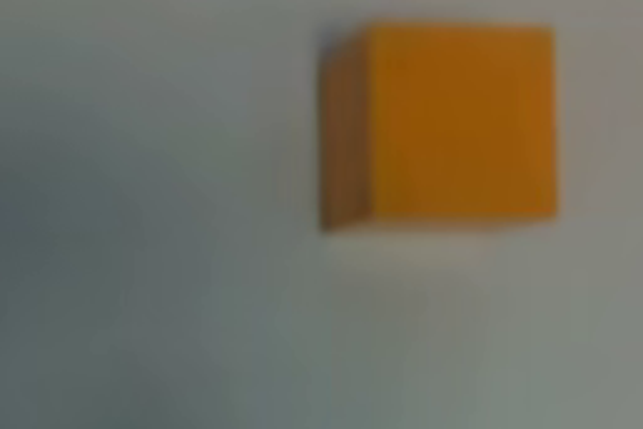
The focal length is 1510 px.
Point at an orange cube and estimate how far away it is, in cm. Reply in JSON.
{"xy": [437, 113], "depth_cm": 30.9}
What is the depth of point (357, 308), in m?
0.34
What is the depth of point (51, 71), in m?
0.33
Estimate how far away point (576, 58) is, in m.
0.35
